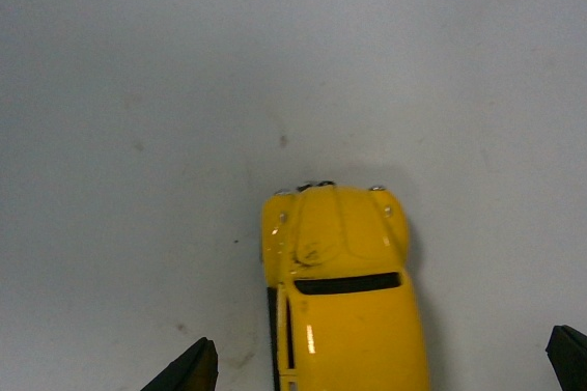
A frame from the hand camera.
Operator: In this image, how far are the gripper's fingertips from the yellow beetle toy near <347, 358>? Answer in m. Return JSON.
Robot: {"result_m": 0.006}
